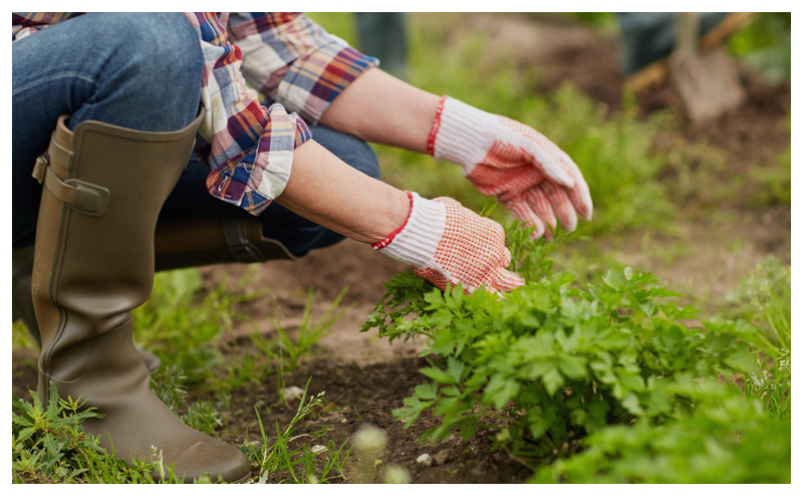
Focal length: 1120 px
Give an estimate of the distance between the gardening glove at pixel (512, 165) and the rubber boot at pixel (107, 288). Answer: 470 millimetres
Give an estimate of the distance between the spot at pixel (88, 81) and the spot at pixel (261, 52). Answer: 282 millimetres
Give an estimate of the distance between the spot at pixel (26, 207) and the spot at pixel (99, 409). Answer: 241 millimetres
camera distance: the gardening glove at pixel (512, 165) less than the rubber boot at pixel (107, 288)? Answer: nope
